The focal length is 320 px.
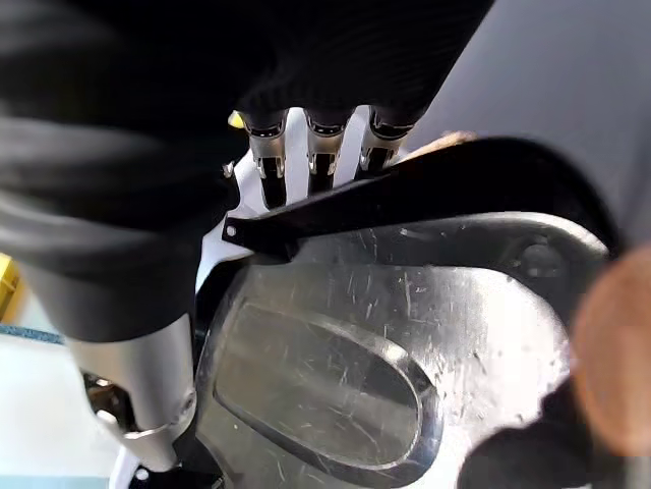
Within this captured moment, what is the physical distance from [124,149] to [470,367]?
0.125 metres

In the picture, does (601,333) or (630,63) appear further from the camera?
(630,63)

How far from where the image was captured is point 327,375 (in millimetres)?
163

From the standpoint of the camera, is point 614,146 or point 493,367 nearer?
point 493,367

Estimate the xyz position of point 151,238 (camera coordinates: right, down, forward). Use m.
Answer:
(-0.026, -0.003, 0.053)

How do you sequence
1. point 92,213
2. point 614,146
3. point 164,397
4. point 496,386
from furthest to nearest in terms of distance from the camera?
point 614,146 → point 496,386 → point 164,397 → point 92,213

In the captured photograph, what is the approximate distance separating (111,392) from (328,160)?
0.127 meters

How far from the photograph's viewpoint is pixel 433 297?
0.444 feet

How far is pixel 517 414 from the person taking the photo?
105mm

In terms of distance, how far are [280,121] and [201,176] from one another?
0.273 ft

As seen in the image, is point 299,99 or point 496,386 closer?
point 299,99

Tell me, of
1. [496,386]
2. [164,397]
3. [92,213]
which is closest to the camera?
[92,213]

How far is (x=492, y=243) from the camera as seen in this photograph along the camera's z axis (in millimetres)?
125

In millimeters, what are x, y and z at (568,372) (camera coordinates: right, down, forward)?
(79, 35, 99)

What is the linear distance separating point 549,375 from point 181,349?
0.362ft

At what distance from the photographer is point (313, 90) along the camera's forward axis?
0.075 metres

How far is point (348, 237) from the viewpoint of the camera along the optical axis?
0.179 m

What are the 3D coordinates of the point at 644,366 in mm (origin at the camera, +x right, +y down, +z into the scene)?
(90, 29, 85)

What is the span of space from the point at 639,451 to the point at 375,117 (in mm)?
129

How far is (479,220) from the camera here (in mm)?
130

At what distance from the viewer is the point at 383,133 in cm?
12.3

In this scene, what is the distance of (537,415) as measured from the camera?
101mm

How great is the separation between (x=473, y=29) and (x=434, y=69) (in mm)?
10
